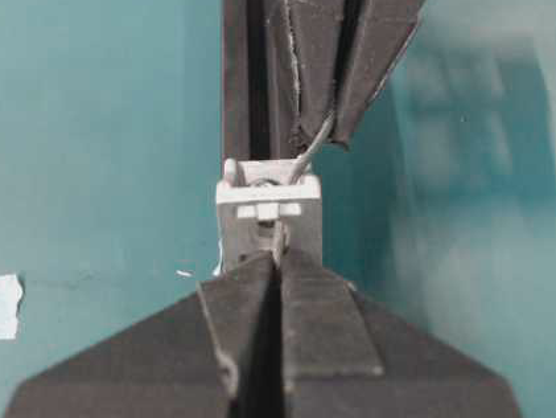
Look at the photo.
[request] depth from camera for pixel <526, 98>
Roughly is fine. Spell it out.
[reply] two hundred forty-nine millimetres
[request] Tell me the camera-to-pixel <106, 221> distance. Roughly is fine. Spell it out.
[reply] two hundred thirty millimetres
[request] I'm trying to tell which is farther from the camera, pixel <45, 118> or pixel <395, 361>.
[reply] pixel <45, 118>
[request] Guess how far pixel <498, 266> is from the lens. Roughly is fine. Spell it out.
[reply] two hundred nineteen millimetres
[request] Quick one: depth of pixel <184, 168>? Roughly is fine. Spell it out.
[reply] two hundred forty millimetres
